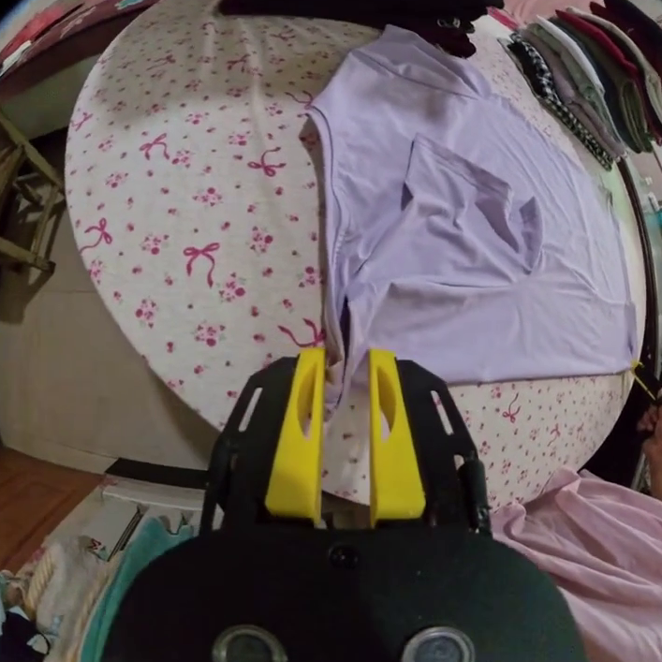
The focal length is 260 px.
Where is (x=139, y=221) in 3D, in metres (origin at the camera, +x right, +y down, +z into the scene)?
(-0.156, -0.091, 0.173)

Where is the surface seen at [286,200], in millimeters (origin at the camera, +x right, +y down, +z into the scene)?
(-37, -106, 201)

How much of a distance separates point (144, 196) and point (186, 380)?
157 mm

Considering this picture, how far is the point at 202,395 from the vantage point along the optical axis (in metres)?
0.180

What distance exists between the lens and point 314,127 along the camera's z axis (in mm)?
210

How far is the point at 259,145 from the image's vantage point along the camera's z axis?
0.198m

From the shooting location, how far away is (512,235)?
0.247 metres

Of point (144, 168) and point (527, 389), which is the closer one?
point (144, 168)

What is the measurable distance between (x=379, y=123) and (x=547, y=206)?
28.0cm

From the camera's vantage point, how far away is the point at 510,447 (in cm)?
24.9

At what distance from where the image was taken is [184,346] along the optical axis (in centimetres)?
17.9

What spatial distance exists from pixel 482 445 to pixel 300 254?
10.40 inches

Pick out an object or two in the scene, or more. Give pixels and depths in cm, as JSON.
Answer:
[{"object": "light purple short sleeve shirt", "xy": [476, 242], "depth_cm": 23.8}]

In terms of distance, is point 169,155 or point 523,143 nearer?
point 169,155

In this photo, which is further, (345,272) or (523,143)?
(523,143)

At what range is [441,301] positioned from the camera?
226 millimetres

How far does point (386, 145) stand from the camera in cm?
22.2

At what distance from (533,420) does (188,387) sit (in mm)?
380
